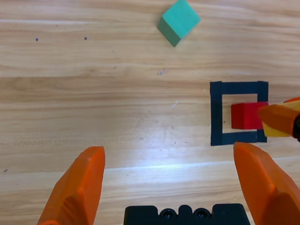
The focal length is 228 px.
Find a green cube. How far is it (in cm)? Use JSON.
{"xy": [179, 22], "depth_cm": 30.6}
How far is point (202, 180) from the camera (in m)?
0.376
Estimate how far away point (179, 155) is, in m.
0.366
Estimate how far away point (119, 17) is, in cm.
33.3
